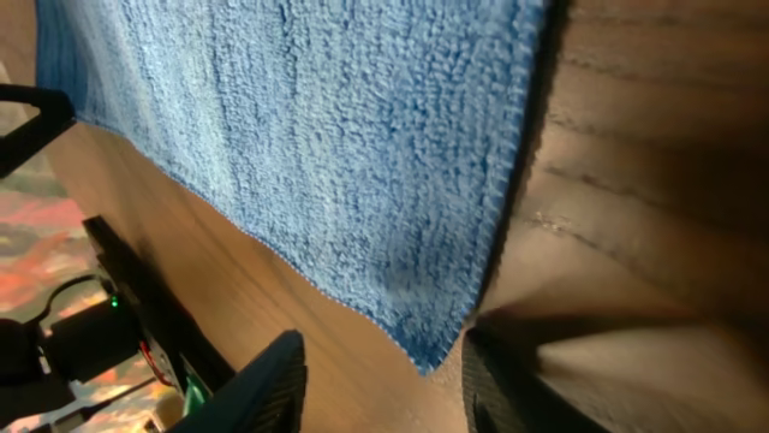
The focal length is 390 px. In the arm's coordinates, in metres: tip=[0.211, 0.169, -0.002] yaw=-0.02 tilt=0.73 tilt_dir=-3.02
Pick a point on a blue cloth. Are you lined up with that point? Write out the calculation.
Blue cloth: pixel (325, 110)
Where the gripper would land, going straight down: (405, 335)
Gap right in the picture ≈ -0.029 m
Gap up in the picture ≈ 0.052 m
Picture right, in the arm's axes = (cos(yaw), sin(yaw)) = (cos(-0.02), sin(-0.02)) = (1.000, -0.020)
Picture up, in the arm's axes = (-sin(yaw), cos(yaw)) = (0.020, 1.000)
Move = gap right × picture right + gap up × picture up = -0.029 × (1.000, -0.020) + 0.052 × (0.020, 1.000) = (-0.028, 0.053) m
Goal = tip + move = (0.211, 0.169) + (-0.028, 0.053) = (0.183, 0.222) m
Distance to move = √((-0.028)² + 0.053²) = 0.060 m
Lined up (within 0.02 m)? 0.060 ≥ 0.02, so no
